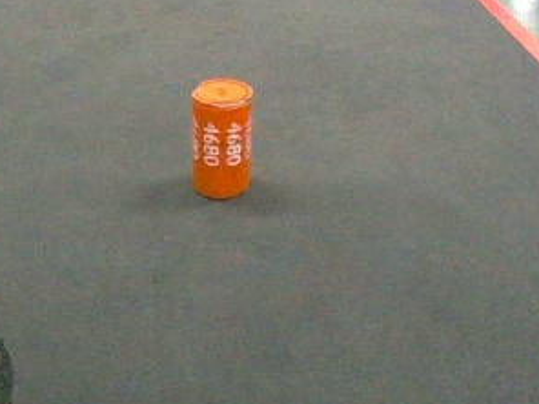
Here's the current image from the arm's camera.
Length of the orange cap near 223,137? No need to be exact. 0.09 m
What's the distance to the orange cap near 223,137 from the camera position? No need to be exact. 0.53 m
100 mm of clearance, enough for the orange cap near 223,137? Yes
